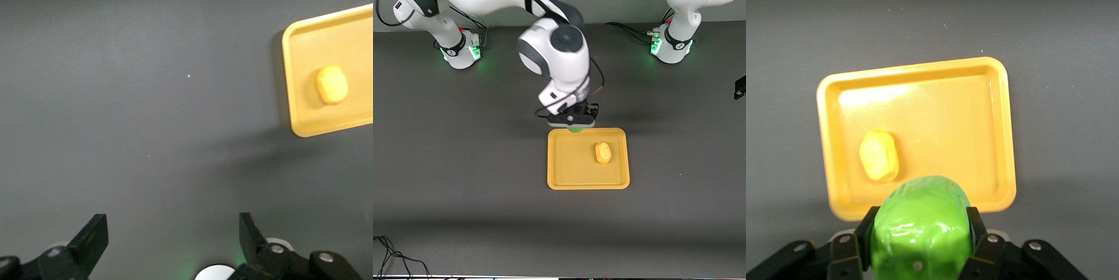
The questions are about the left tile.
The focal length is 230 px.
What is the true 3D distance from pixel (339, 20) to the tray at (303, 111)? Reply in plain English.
The distance from pixel (339, 20) to the tray at (303, 111) is 21.3cm.
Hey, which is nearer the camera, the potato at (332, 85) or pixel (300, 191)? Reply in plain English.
Of the potato at (332, 85) and pixel (300, 191), nearest the camera position is the potato at (332, 85).
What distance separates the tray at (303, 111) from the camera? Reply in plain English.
The camera depth at the tray at (303, 111) is 56.5cm.
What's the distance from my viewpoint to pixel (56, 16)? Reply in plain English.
The photo places pixel (56, 16) at a depth of 51.7cm.
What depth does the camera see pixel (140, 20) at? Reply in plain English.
Pixel (140, 20) is at a depth of 51.9cm.
